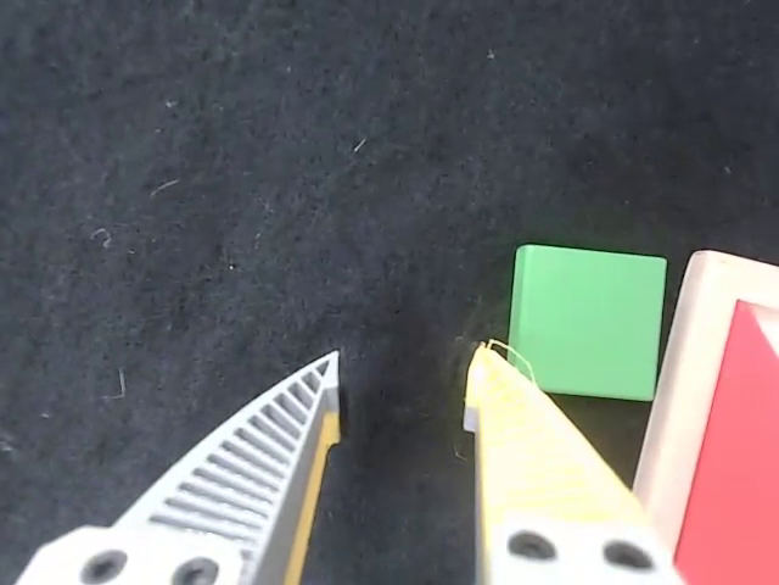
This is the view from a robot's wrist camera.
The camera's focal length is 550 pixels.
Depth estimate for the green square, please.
13.2 centimetres
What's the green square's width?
3.5 centimetres
